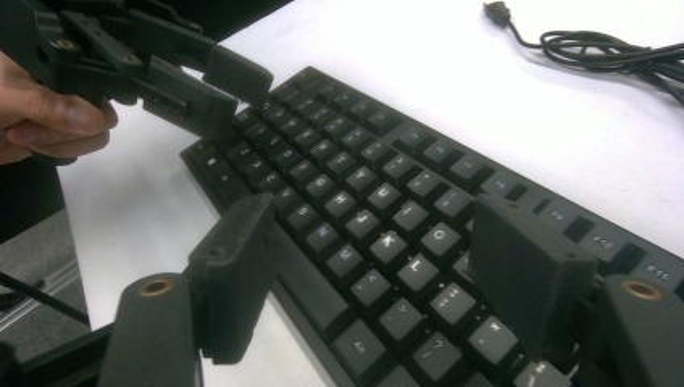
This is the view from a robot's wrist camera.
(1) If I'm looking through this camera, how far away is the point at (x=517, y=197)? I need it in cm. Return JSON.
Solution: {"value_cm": 16.4}
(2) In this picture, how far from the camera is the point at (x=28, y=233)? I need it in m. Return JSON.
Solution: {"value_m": 1.303}
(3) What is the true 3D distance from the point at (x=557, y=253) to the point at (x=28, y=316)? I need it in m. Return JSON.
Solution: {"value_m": 1.444}
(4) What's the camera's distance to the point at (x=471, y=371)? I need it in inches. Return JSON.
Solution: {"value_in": 4.9}
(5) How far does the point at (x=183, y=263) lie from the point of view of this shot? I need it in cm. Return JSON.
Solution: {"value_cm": 21.4}
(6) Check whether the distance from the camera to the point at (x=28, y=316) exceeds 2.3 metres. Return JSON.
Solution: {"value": false}
